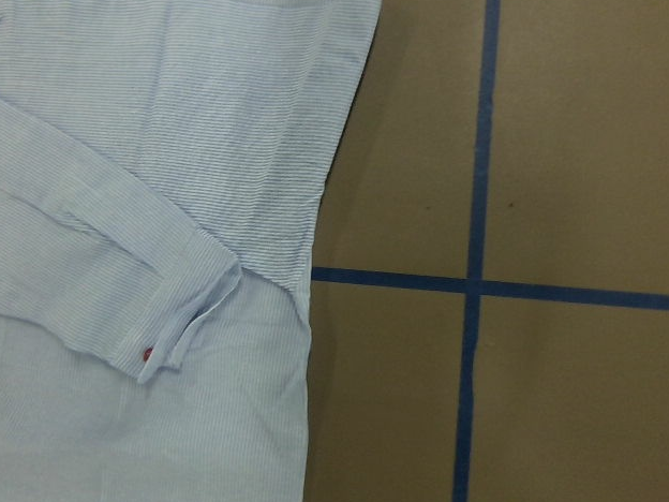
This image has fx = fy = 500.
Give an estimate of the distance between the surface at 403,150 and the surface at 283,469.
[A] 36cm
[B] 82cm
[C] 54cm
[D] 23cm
[D] 23cm
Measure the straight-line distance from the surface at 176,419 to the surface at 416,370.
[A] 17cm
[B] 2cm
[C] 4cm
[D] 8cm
[A] 17cm
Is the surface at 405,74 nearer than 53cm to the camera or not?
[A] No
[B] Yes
[B] Yes
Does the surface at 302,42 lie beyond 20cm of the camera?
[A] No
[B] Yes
[B] Yes
